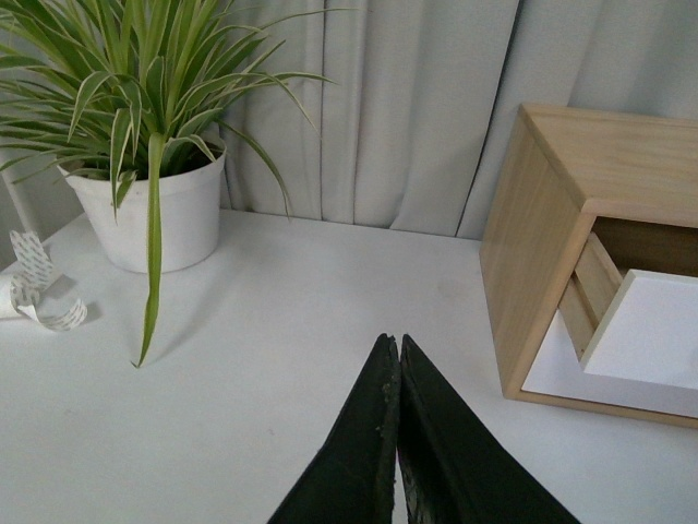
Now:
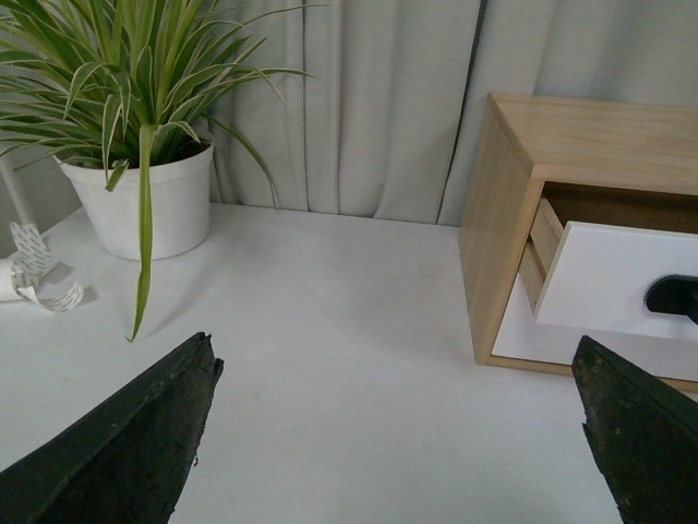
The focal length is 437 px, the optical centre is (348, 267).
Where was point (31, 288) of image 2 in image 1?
[31, 306]
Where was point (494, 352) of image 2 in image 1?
[525, 387]
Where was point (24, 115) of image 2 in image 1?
[25, 120]
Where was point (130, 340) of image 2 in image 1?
[137, 365]
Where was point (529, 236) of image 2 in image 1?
[574, 272]
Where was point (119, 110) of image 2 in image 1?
[129, 129]
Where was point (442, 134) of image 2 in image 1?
[467, 145]
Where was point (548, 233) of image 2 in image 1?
[600, 274]
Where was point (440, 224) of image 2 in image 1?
[459, 237]
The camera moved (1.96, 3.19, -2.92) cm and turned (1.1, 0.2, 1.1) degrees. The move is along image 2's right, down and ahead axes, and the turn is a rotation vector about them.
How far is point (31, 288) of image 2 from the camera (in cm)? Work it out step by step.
Match in image 1: (31, 306)
Lens distortion: small
Corrected for the turn = (31, 306) rotated by (-1.1, -0.2, -1.1) degrees = (29, 321)
Disparity in y = 321 − 288 = 33 px
Pixels from centre = 321 − 267 = 54 px
Depth = (focal length × move down − pixels from centre × move ahead) ÷ disparity = (437 × 3.19 − 54 × (-2.92)) ÷ 33 = (1394.03 − (-157.68)) ÷ 33 = 1551.71 ÷ 33 = 47.0 cm
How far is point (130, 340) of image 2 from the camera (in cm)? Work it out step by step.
Match in image 1: (137, 365)
Lens distortion: small
Corrected for the turn = (137, 365) rotated by (-1.1, -0.2, -1.1) degrees = (136, 378)
Disparity in y = 378 − 340 = 38 px
Pixels from centre = 378 − 267 = 111 px
Depth = (focal length × move down − pixels from centre × move ahead) ÷ disparity = (437 × 3.19 − 111 × (-2.92)) ÷ 38 = (1394.03 − (-324.12)) ÷ 38 = 1718.15 ÷ 38 = 45.2 cm
